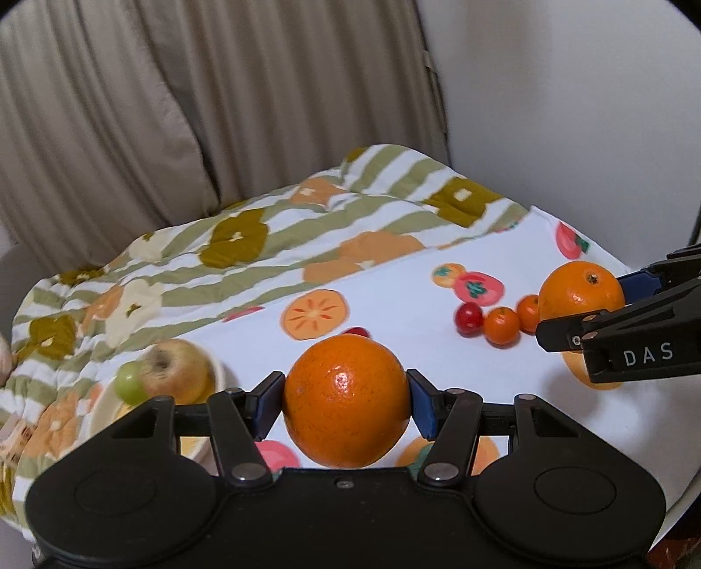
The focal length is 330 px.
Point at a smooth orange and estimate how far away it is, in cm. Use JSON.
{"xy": [346, 401], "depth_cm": 11.8}
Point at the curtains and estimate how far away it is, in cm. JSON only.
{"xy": [175, 110], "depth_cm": 89.1}
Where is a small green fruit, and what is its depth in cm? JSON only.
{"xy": [130, 388], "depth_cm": 29.5}
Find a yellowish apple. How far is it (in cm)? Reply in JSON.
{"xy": [175, 370], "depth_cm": 27.9}
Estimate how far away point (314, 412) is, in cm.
12.0
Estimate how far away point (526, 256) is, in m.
0.376
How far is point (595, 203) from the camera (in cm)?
66.8
